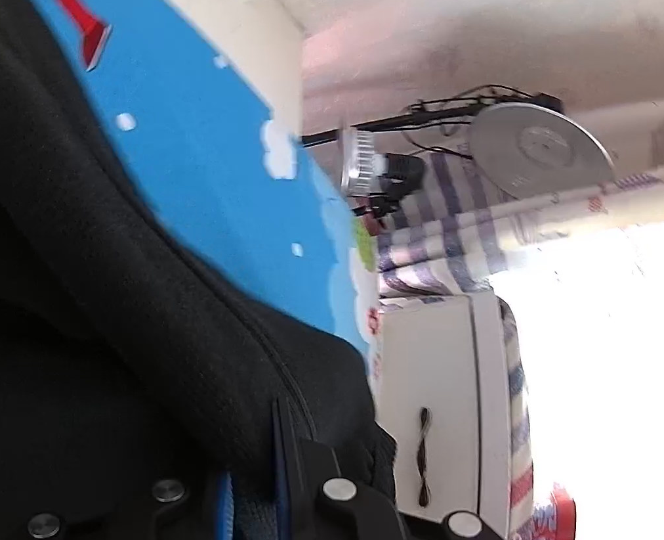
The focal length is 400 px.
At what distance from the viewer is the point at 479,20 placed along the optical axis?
650 millimetres

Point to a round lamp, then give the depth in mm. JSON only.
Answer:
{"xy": [541, 151], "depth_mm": 666}

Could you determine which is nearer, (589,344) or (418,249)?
(589,344)

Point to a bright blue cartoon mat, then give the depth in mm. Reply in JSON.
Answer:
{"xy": [193, 144], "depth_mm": 275}

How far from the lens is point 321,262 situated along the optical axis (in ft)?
1.426

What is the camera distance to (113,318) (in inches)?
4.14

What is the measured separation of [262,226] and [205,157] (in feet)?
0.263

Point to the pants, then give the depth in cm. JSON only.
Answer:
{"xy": [28, 197], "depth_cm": 9.3}

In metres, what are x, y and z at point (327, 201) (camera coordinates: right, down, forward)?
(-0.005, -0.082, 0.484)

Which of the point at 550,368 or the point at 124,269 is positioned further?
the point at 550,368

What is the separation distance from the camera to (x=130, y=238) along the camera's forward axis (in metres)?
0.112

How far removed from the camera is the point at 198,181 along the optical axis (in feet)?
0.895

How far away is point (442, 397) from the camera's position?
499mm

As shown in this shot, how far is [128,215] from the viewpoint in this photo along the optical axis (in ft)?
0.381

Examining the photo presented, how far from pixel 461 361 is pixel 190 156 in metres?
0.413

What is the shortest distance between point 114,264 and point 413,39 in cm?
79.2

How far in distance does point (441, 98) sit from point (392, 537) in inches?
35.91

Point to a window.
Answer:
(653, 406)

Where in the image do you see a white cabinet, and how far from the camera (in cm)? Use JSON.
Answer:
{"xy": [442, 393], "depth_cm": 50.2}

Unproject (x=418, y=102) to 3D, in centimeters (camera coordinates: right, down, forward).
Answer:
(17.4, -31.8, 71.5)

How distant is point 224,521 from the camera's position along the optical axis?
70 millimetres

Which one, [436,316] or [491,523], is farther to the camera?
[436,316]
